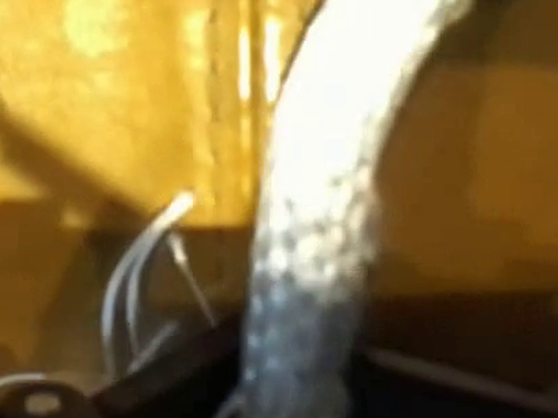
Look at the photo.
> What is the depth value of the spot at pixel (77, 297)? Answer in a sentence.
That's 0.157 meters.
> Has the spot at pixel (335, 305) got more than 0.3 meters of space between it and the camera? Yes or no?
No
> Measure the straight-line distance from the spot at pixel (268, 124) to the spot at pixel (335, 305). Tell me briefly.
Best guess: 0.028 meters.
